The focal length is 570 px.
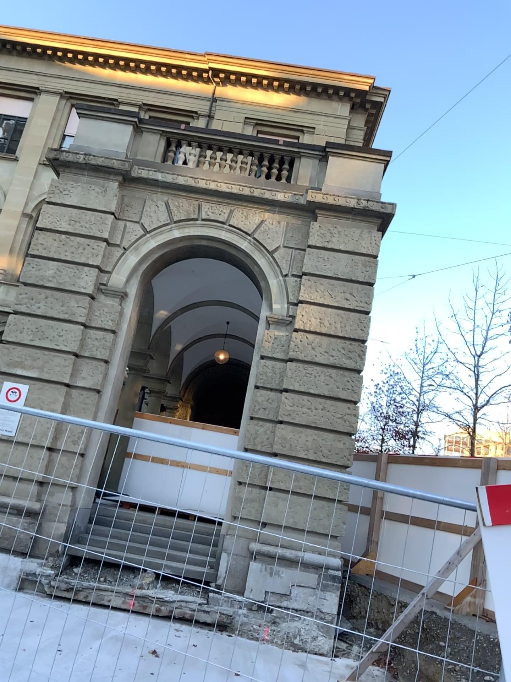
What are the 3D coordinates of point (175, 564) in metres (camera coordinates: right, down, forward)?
(-0.37, 1.08, 2.64)

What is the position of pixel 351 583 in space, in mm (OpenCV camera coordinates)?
(414, 1068, 2428)

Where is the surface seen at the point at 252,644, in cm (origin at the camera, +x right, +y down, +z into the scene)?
(-1, 132, 241)

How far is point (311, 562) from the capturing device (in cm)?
248

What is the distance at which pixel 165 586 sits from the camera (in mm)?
2631

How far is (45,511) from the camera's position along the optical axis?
2949mm

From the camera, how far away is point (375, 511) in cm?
247

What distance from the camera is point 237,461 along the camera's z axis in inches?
107

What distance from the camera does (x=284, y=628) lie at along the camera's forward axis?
246 centimetres

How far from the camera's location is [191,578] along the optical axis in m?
2.62

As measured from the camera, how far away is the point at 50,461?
3016 millimetres

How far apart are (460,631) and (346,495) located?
0.67 meters

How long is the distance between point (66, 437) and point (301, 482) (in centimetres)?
131

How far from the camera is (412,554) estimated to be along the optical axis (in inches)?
93.3
